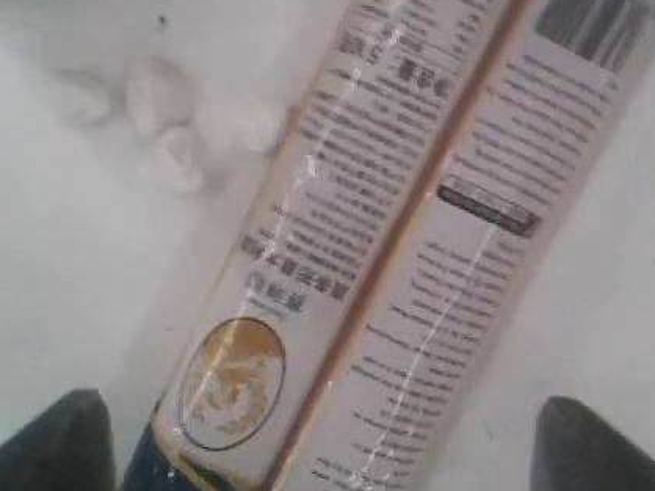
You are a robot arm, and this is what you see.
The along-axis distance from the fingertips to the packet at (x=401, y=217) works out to 12 cm.
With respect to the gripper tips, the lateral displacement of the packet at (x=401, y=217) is 3 cm to the right.
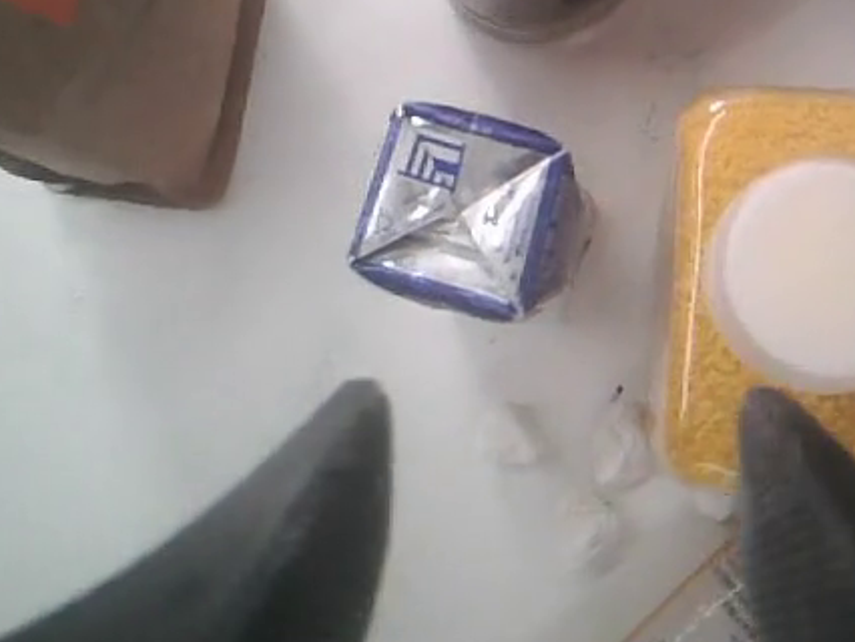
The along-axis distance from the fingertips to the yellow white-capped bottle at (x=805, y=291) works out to 5 cm.
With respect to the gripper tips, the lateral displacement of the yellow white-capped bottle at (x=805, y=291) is 4 cm to the right.
